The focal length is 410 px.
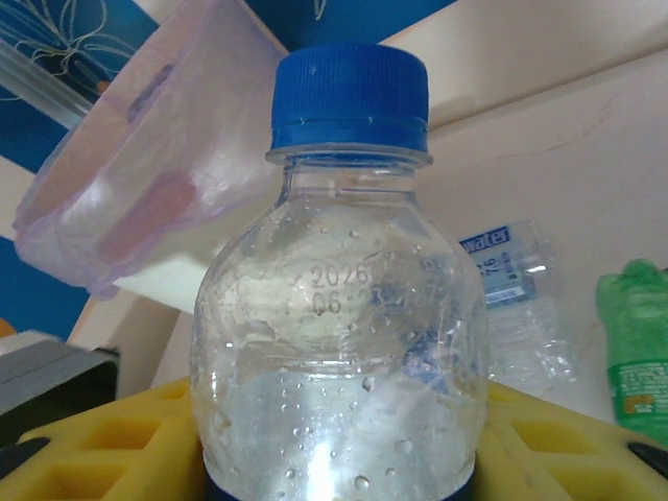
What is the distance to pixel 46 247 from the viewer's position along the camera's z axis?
0.255m

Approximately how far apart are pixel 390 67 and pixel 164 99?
21.1cm

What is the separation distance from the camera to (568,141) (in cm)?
40.2

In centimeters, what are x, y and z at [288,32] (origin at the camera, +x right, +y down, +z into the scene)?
(-5.2, -26.0, 48.7)

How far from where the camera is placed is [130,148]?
23.6 cm

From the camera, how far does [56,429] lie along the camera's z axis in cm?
6.7

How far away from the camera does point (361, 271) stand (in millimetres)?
62

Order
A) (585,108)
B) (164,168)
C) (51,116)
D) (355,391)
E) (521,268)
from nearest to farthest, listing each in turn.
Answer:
(355,391) < (164,168) < (521,268) < (585,108) < (51,116)

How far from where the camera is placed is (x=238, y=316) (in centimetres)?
6.2

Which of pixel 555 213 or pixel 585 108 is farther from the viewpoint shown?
pixel 585 108

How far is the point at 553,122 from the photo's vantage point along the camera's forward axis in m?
0.424

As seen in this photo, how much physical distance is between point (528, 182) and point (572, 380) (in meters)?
0.197

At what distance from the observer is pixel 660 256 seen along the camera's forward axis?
305 millimetres

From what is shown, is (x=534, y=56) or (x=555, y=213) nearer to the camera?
(x=555, y=213)

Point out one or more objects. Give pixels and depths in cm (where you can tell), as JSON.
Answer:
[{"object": "blue-capped clear bottle", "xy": [344, 313]}, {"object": "bin", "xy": [136, 177], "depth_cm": 24.4}, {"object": "table", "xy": [543, 177], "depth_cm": 40.0}, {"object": "green bottle", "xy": [635, 344], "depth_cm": 24.1}, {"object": "crushed clear bottle", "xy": [517, 303]}]

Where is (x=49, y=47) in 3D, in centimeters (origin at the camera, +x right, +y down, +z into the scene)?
(-41.0, -29.5, 59.0)

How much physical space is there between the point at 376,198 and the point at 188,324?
68.0 cm

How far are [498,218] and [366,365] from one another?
391 millimetres
